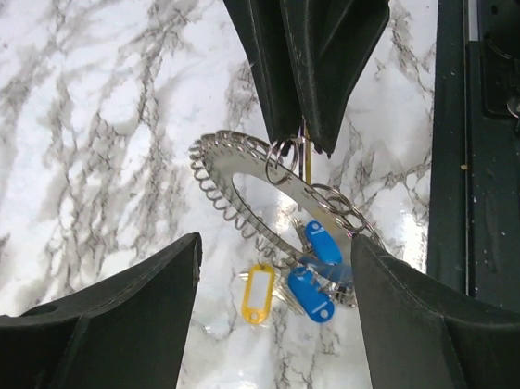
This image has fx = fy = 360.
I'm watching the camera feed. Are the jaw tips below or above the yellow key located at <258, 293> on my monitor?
above
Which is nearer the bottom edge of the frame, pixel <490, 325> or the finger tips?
pixel <490, 325>
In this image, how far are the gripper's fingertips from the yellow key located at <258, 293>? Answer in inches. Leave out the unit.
6.4
